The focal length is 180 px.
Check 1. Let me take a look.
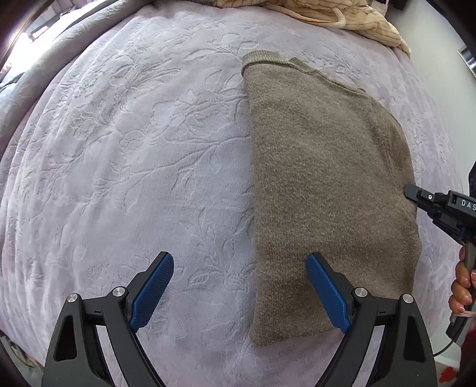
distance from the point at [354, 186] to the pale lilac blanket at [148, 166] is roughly 21.9 cm
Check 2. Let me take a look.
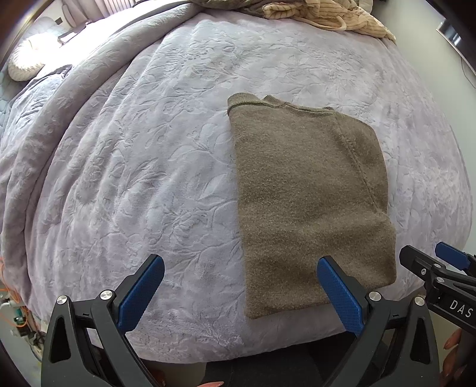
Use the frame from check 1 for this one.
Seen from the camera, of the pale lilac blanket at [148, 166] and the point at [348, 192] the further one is the pale lilac blanket at [148, 166].
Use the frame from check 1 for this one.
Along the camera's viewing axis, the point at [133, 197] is 17.9 cm out.
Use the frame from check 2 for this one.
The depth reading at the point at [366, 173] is 22.1 cm.
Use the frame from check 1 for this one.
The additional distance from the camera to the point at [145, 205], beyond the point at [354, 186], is 2.4 cm.
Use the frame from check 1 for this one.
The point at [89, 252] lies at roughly 16.2 cm from the camera.
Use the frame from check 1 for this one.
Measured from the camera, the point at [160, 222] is 17.8 cm away.
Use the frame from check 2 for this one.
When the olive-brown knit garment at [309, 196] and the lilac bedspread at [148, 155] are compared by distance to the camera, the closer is the olive-brown knit garment.
